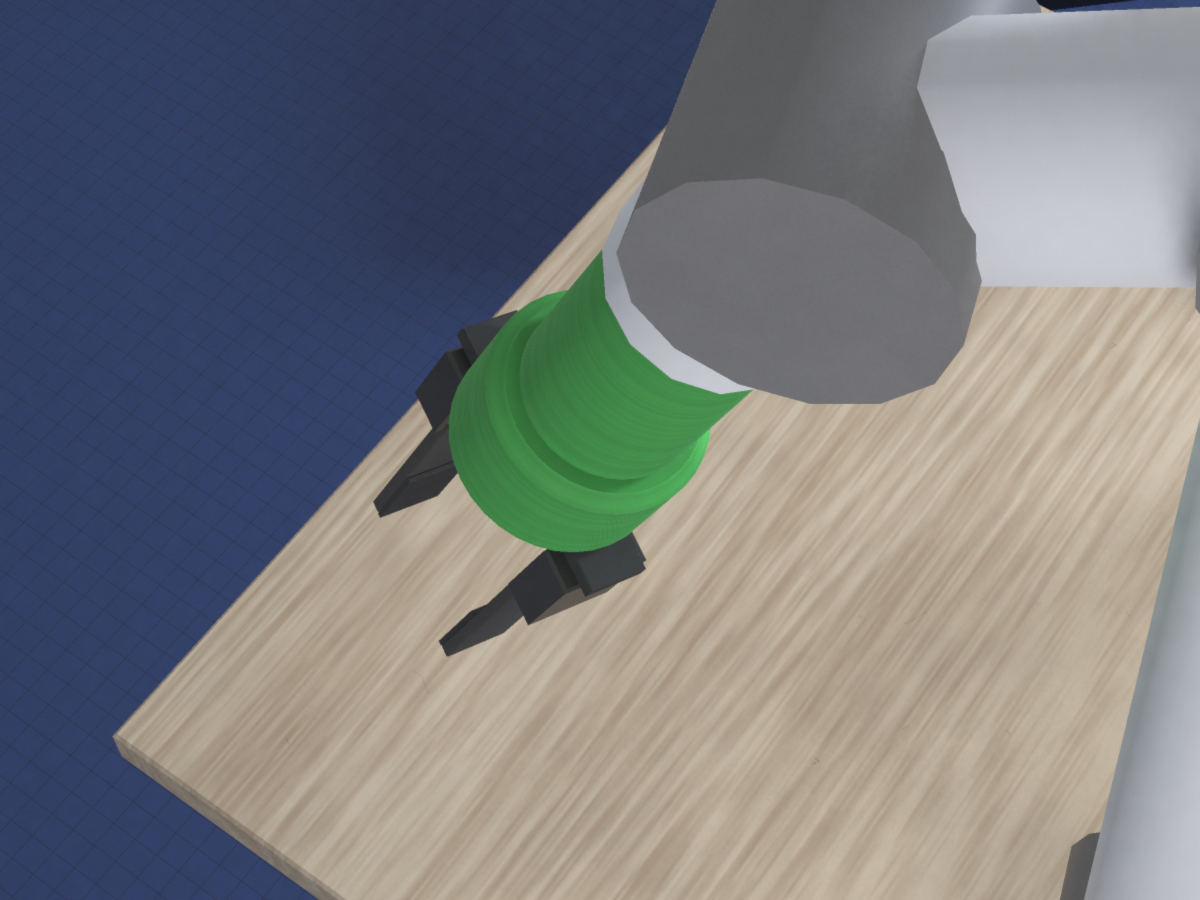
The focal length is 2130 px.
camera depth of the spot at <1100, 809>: 1.07m.
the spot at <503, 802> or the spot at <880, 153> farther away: The spot at <503, 802>.
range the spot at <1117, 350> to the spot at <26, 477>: 1.33m.
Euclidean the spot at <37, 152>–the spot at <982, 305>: 1.50m.
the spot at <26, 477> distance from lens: 2.20m.
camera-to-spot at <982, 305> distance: 1.23m.
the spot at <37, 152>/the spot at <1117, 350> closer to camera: The spot at <1117, 350>.
